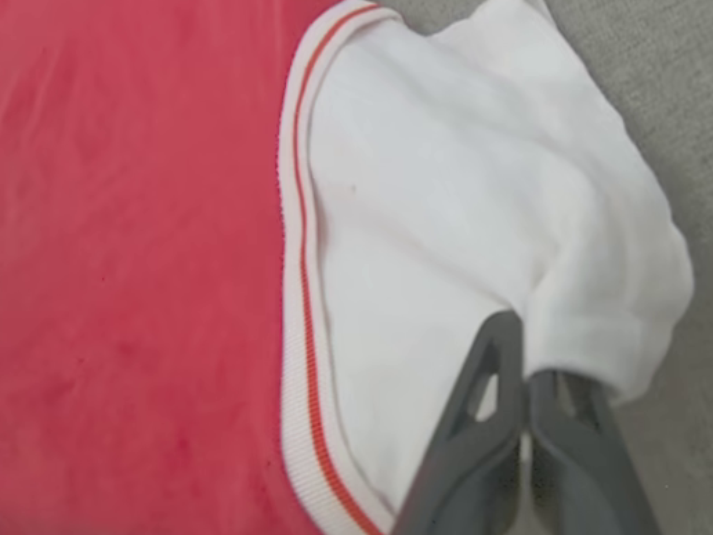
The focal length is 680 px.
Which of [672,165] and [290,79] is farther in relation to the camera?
[290,79]

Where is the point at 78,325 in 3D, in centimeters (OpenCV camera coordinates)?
(-8.6, 1.7, 24.1)

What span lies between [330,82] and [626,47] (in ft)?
0.24

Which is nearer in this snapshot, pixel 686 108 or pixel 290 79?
pixel 686 108

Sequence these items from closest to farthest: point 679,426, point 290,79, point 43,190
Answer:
point 679,426
point 290,79
point 43,190

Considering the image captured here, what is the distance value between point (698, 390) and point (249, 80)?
15.9 cm

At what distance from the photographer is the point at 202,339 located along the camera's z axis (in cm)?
20.5

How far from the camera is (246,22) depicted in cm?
23.0

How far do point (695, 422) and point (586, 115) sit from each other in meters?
0.07

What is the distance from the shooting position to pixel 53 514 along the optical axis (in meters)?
0.22

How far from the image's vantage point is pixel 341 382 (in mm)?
149

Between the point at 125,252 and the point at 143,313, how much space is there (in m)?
0.03

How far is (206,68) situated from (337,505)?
0.15 m

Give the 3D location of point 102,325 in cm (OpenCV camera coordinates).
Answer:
(-7.6, 1.7, 23.4)

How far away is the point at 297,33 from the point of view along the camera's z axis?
0.662 feet

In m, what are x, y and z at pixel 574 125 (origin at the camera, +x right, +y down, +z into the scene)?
(0.047, -0.031, 0.144)

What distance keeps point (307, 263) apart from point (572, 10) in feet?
0.31

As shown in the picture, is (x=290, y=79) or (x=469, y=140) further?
(x=290, y=79)

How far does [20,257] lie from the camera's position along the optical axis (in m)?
0.28

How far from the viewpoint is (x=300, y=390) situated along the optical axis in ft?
0.51

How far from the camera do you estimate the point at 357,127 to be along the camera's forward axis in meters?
0.16

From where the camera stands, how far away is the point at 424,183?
14.0 cm

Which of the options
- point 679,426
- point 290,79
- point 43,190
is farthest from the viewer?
point 43,190
